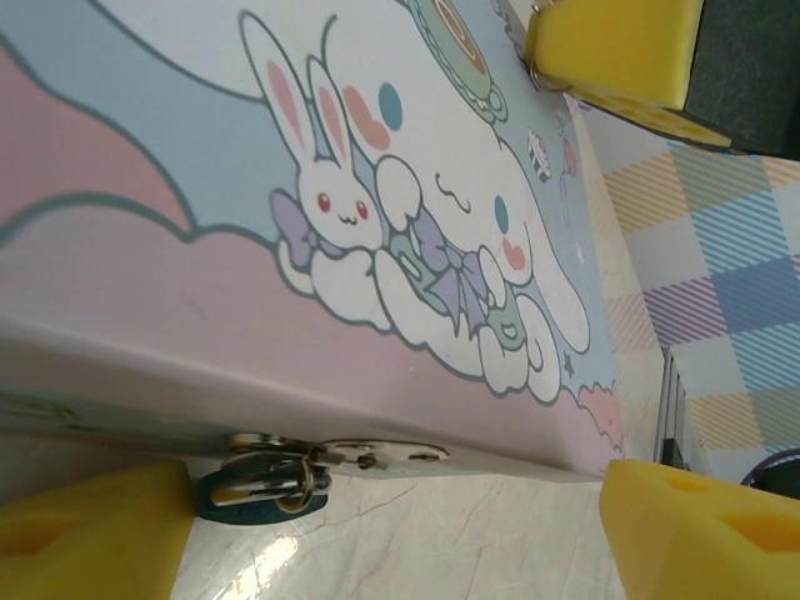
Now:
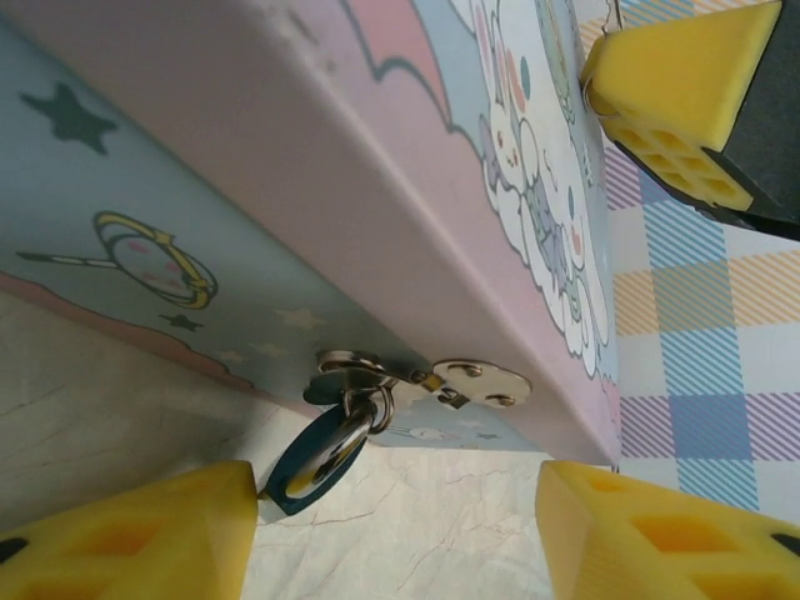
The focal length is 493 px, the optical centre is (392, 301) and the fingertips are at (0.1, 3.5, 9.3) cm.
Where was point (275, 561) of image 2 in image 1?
[331, 556]
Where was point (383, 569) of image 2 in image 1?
[435, 530]
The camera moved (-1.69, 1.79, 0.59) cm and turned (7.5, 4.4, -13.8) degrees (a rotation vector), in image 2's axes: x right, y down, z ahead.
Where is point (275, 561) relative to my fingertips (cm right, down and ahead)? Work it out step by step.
Match in image 1: (331, 556)
Lens distortion: small
With the camera's turn undone = (331, 556) rotated by (-7.5, -4.4, 13.8) degrees = (212, 620)
Disparity in x = 212 - 275 = -63 px
Pixels from centre = 212 - 392 = -180 px
Depth = (focal length * move right - pixels from centre * move ahead) / disparity = (493 * (-1.69) - (-180) * 0.59) / (-63) = (-833.17 - (-106.2)) / (-63) = -726.97 / (-63) = 11.5 cm
Right of the camera = (x - centre x) * depth / focal length = (275 - 392) * 11.5 / 493 = -2.7 cm
Down from the camera = (y - centre y) * depth / focal length = (561 - 301) * 11.5 / 493 = 6.1 cm
Offset = (right, down, depth) - fingertips = (-2.7, 6.1, 11.5) - (0.1, 3.5, 9.3) = (-2.8, 2.6, 2.2) cm
Between the fingers? no
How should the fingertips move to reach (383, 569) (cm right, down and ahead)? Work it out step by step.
Match in image 1: (435, 530)
Lens distortion: small
With the camera's turn undone = (435, 530) rotated by (-7.5, -4.4, 13.8) degrees = (331, 613)
Disparity in x = 331 - 383 = -52 px
Pixels from centre = 331 - 392 = -61 px
Depth = (focal length * move right - pixels from centre * move ahead) / disparity = (493 * (-1.69) - (-61) * 0.59) / (-52) = (-833.17 - (-35.99)) / (-52) = -797.18 / (-52) = 15.3 cm
Right of the camera = (x - centre x) * depth / focal length = (383 - 392) * 15.3 / 493 = -0.3 cm
Down from the camera = (y - centre y) * depth / focal length = (569 - 301) * 15.3 / 493 = 8.3 cm
Offset = (right, down, depth) - fingertips = (-0.3, 8.3, 15.3) - (0.1, 3.5, 9.3) = (-0.4, 4.8, 6.0) cm
Between the fingers? no
